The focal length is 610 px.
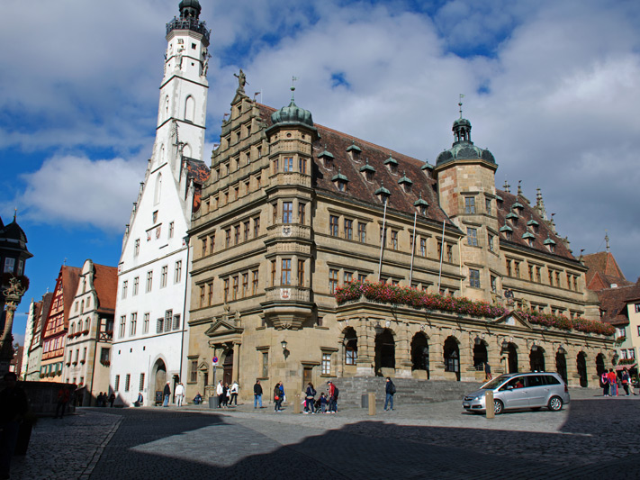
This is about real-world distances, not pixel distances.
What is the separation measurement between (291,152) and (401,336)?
41.7ft

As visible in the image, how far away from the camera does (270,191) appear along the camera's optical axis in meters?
36.5

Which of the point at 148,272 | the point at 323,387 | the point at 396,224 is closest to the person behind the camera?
the point at 323,387

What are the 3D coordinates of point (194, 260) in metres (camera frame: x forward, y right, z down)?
(43.83, -9.05, 1.50)

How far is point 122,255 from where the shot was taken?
55.6 m

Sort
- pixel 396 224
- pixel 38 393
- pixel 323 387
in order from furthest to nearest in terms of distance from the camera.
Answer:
pixel 396 224
pixel 323 387
pixel 38 393

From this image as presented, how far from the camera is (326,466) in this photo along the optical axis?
439 inches

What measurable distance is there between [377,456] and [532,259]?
4304 cm

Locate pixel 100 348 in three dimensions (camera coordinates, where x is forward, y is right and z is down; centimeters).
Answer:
(5449, -1978, 973)

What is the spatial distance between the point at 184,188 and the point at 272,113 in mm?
10233

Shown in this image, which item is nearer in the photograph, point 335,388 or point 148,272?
point 335,388

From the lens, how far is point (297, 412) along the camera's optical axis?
91.7ft

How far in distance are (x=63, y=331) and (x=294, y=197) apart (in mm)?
39296

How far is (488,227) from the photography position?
46.8 metres

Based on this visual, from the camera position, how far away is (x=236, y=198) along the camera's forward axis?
41.3 m

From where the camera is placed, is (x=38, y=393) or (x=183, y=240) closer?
(x=38, y=393)

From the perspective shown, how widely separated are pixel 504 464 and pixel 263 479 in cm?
458

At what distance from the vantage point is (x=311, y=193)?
121ft

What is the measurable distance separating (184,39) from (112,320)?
2790cm

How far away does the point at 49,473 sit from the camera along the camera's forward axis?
1052cm

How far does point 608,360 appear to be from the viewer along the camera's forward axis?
166ft

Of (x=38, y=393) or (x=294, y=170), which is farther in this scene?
(x=294, y=170)

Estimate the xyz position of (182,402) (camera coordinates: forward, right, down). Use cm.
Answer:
(3970, -903, 1062)
